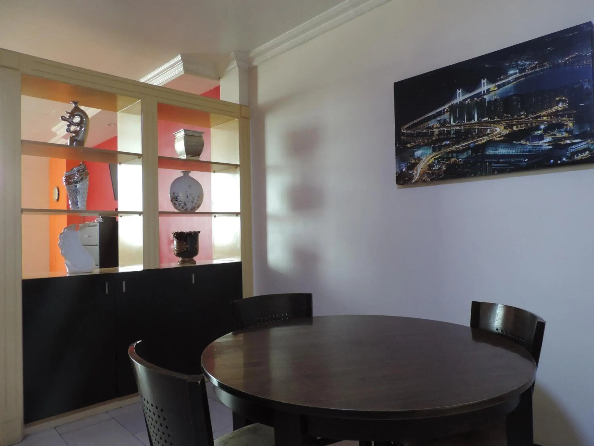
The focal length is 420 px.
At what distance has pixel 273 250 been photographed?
3.48 meters

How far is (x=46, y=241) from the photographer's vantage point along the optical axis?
24.0 ft

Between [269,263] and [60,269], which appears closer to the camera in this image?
[269,263]

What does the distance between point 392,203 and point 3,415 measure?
99.3 inches

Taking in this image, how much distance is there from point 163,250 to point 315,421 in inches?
153

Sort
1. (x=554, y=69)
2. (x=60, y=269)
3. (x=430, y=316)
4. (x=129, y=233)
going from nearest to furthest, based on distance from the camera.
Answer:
(x=554, y=69) < (x=430, y=316) < (x=129, y=233) < (x=60, y=269)

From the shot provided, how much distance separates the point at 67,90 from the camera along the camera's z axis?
2.76 meters

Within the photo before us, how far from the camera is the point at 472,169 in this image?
2.25 meters

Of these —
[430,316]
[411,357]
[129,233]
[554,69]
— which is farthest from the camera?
[129,233]

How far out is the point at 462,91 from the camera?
2.31 metres

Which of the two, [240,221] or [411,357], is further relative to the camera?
[240,221]

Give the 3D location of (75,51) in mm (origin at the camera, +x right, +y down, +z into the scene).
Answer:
(-1798, -1387, 3428)

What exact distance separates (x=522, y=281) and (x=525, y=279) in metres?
0.02

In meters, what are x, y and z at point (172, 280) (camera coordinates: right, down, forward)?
(-0.89, 0.41, 3.01)

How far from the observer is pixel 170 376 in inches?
36.2

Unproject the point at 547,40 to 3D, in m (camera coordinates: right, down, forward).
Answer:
(1.19, -0.86, 2.00)

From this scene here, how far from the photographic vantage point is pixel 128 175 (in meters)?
3.16

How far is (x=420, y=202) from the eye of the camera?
8.29 ft

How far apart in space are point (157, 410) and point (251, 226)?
2.69 m

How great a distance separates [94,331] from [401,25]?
2.70 meters

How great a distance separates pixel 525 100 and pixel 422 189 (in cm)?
70

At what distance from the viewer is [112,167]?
5762 millimetres

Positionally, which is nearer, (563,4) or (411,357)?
(411,357)
